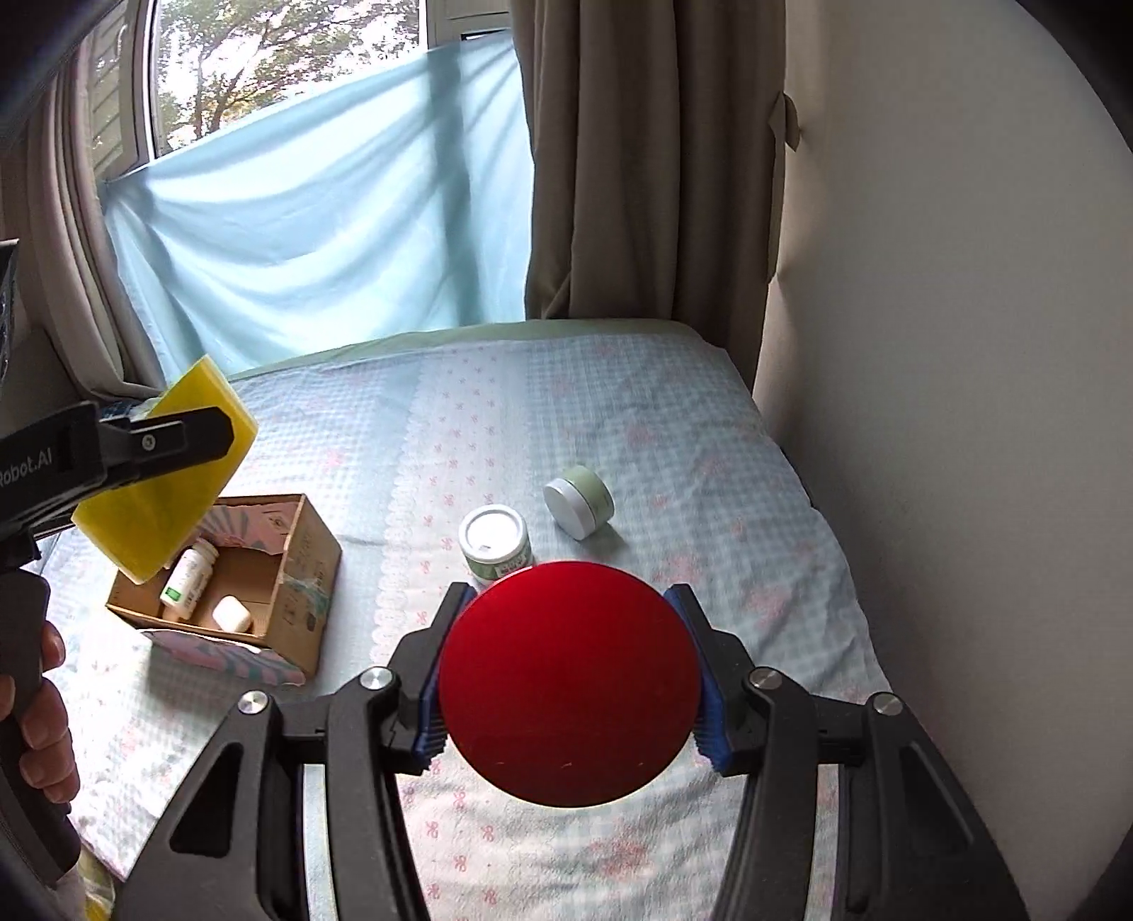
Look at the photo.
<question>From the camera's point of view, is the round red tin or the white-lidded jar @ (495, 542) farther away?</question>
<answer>I'd go with the white-lidded jar.</answer>
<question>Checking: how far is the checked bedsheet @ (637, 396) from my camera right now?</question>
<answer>The checked bedsheet sits about 0.619m away.</answer>
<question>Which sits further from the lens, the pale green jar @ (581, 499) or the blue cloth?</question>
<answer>The blue cloth, I'd say.</answer>
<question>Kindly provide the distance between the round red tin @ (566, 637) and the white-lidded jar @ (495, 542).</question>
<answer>Around 0.334m.</answer>
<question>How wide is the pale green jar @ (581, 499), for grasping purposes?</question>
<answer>The pale green jar @ (581, 499): about 0.066m.</answer>
